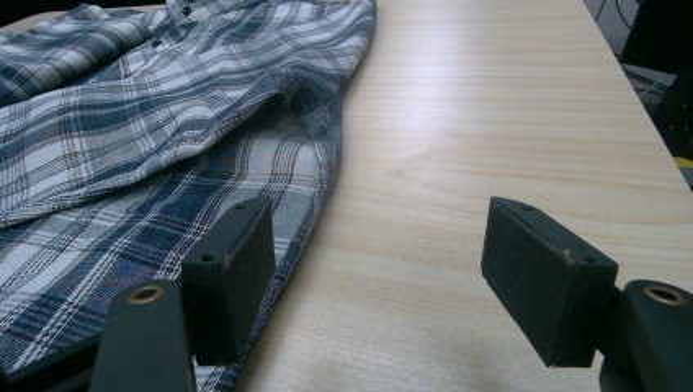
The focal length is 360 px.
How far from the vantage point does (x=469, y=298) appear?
5.18 inches

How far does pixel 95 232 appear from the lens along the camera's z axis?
17.4cm

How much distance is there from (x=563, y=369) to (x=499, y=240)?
0.178ft

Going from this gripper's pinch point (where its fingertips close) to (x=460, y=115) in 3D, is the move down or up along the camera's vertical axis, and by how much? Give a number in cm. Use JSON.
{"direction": "up", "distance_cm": 5.6}

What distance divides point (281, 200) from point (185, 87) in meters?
0.16

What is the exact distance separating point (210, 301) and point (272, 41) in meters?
0.31

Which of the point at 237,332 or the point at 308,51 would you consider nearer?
the point at 237,332

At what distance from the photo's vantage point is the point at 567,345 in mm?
69

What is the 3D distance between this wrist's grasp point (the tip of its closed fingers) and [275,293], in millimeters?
52

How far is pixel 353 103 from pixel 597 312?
0.20 metres

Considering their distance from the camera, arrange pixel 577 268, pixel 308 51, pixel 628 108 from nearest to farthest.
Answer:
1. pixel 577 268
2. pixel 628 108
3. pixel 308 51

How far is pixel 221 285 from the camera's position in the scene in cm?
6.8

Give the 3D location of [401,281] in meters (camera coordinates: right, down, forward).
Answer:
(0.022, 0.034, 0.140)

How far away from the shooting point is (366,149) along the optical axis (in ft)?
0.67

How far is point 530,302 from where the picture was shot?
78mm

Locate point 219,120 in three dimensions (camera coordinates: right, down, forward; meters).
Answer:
(-0.071, -0.043, 0.201)

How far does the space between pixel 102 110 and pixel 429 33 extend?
0.882ft

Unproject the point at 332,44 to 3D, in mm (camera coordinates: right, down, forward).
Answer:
(-11, -126, 296)

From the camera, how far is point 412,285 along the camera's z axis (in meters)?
0.14

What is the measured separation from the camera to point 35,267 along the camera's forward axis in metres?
0.16

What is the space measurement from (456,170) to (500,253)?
0.316ft

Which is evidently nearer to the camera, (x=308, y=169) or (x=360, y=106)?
(x=308, y=169)

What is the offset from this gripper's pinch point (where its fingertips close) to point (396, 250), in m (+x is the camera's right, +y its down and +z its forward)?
(0.013, 0.017, 0.039)

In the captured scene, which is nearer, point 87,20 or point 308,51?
point 308,51

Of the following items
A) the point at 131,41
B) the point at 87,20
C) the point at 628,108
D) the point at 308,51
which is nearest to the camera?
the point at 628,108

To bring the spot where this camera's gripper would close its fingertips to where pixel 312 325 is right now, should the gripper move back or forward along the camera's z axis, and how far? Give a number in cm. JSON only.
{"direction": "forward", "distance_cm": 1.9}

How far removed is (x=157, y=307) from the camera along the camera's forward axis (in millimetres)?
61
